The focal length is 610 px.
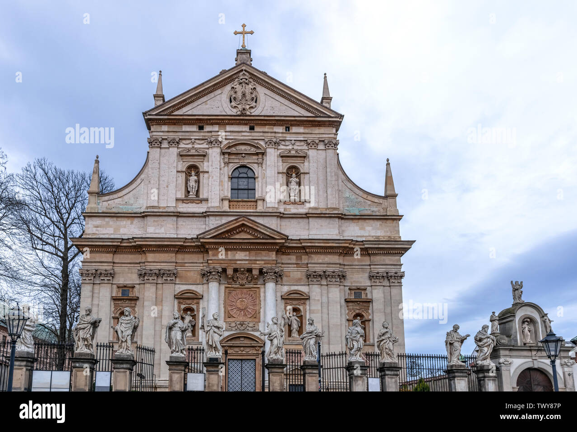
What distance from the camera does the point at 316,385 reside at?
68.9ft

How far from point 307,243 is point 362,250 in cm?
303

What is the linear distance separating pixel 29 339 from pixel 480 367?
15.3m

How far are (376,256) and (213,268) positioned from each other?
27.9 ft

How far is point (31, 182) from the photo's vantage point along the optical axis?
111ft

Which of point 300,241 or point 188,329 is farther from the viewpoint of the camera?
point 300,241

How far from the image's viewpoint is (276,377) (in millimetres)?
20939

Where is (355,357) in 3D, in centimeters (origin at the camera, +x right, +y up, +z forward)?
(236, -499, 2137)

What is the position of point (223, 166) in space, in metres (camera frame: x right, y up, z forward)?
(-3.46, 2.64, 32.67)

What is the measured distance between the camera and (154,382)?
28063 mm

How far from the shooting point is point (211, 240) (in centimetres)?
3051

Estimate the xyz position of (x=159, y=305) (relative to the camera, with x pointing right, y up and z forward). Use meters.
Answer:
(-6.39, -4.44, 30.28)

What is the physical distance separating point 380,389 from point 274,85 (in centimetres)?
1856

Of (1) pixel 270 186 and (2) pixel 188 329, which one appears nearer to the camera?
(2) pixel 188 329

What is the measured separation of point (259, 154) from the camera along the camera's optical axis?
1298 inches

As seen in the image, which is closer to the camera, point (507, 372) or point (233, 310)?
point (507, 372)

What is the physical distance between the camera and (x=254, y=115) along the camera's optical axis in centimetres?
3307

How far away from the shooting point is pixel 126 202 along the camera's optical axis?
32304mm

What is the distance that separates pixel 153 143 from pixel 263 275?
9334mm

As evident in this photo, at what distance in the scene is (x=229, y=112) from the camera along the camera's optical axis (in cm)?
3341

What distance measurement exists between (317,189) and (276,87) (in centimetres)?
617
